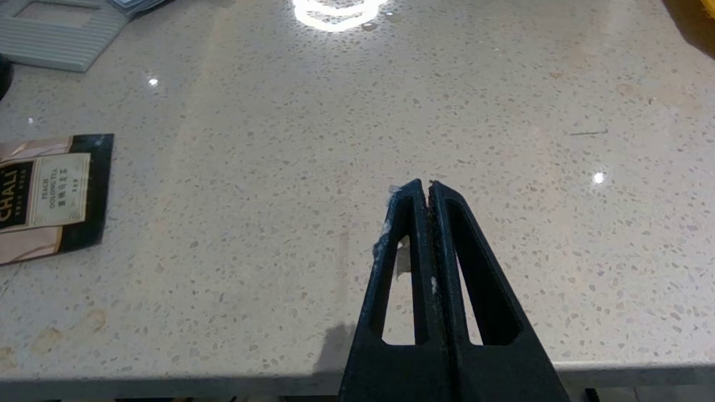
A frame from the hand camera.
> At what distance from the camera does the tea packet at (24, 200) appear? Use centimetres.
~31.8 cm.
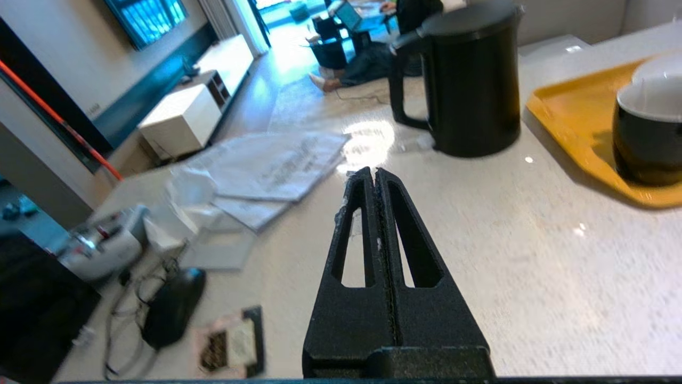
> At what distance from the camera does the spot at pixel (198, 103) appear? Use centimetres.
~281.6 cm.
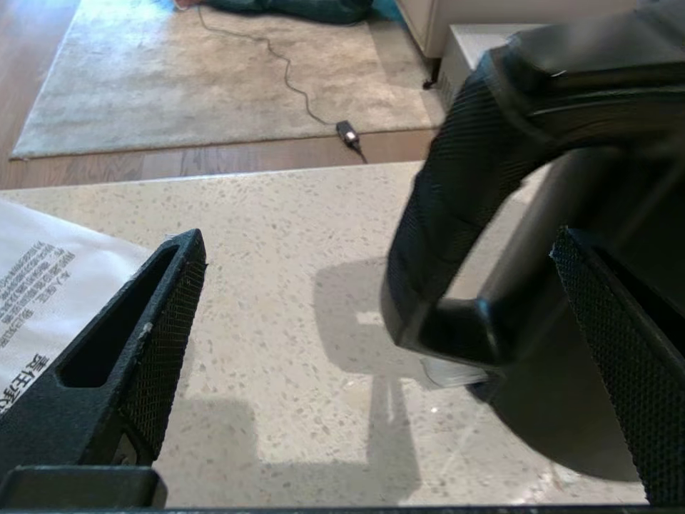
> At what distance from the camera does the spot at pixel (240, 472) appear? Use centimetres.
~20.9 cm.
